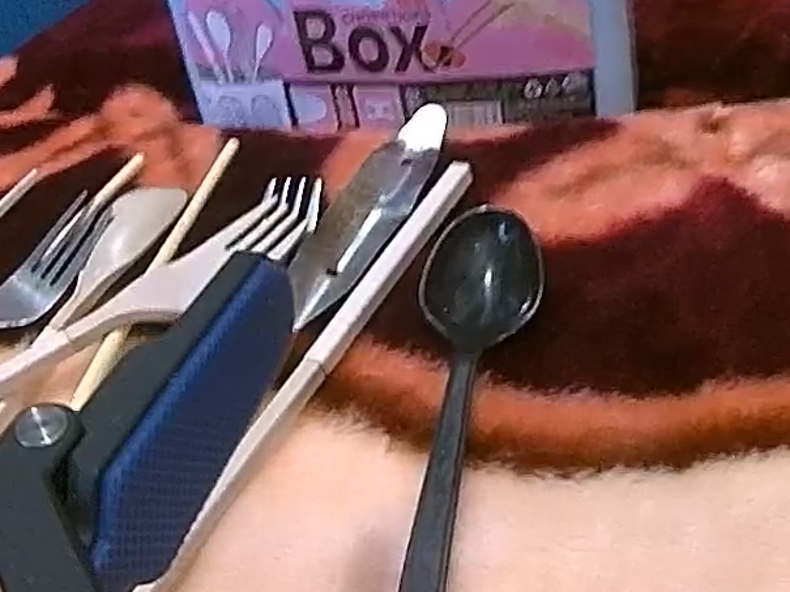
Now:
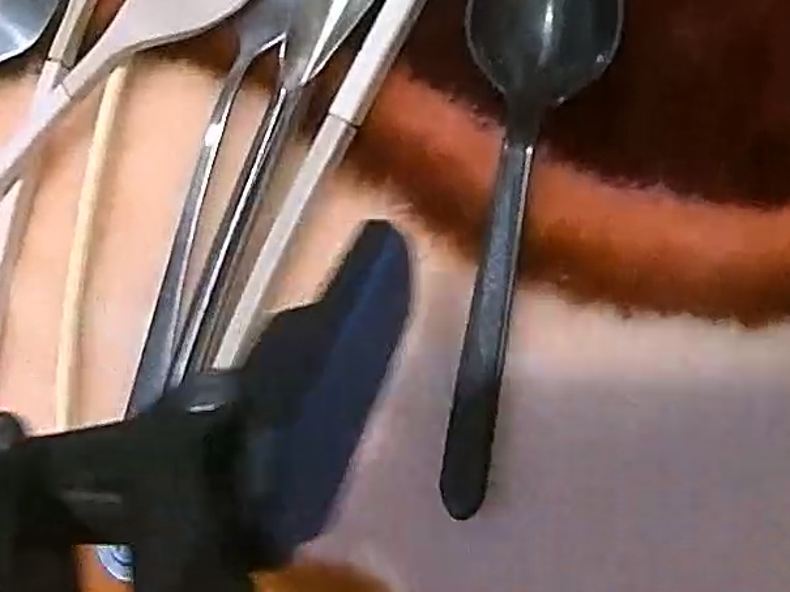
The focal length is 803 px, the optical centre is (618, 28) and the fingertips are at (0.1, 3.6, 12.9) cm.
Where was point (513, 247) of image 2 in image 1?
[458, 439]
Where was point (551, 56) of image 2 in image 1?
[491, 305]
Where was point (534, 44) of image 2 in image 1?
[477, 295]
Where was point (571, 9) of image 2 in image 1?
[505, 271]
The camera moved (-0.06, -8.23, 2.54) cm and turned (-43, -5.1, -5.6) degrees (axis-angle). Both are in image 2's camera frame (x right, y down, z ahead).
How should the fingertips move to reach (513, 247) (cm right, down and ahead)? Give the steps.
Same point in image 1: (458, 439)
Lens distortion: too large to triangulate
Depth ≈ 14.1 cm
Right of the camera ≈ -1.9 cm
Down from the camera ≈ 4.0 cm
From the fingertips = (right, down, depth) - fingertips = (-1.9, 4.0, 14.1) - (0.1, 3.6, 12.9) = (-2.0, 0.4, 1.2) cm
Between the fingers? maybe
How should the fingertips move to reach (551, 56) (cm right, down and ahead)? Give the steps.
Same point in image 1: (491, 305)
Lens distortion: small
With the camera's turn undone = (491, 305) rotated by (43, 5.1, 5.6) degrees = (568, -339)
Disparity in y = -339 - 56 = -395 px
Pixels from centre = -339 - 28 = -367 px
Depth = (focal length × move down - pixels from centre × move ahead) / disparity = (803 × (-8.23) - (-367) × 2.54) / (-395) = (-6608.69 - (-932.18)) / (-395) = -5676.51 / (-395) = 14.4 cm
Right of the camera = (x - centre x) × depth / focal length = (551 - 618) × 14.4 / 803 = -1.2 cm
Down from the camera = (y - centre y) × depth / focal length = (56 - 28) × 14.4 / 803 = 0.5 cm
From the fingertips = (right, down, depth) - fingertips = (-1.2, 0.5, 14.4) - (0.1, 3.6, 12.9) = (-1.3, -3.1, 1.5) cm
Between the fingers? no
